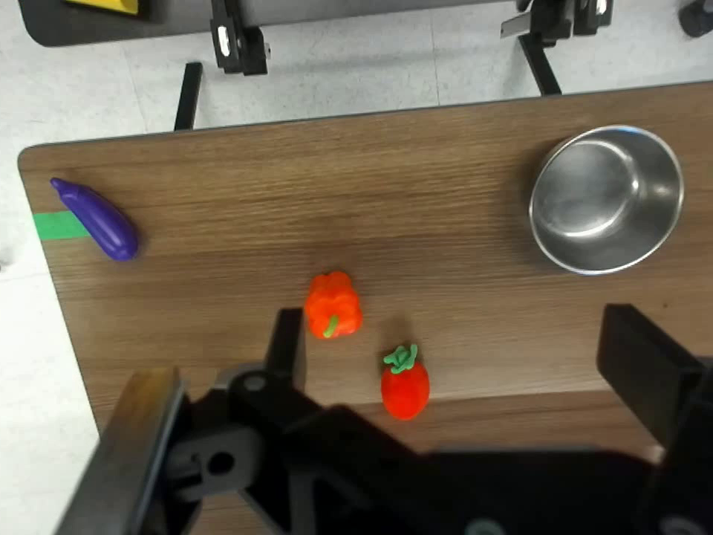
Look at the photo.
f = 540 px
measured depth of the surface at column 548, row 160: 0.431 m
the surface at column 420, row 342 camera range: 0.527 m
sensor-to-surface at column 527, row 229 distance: 0.487 m
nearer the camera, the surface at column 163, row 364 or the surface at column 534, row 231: the surface at column 534, row 231
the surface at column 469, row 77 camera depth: 1.095 m
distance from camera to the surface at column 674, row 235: 0.484 m
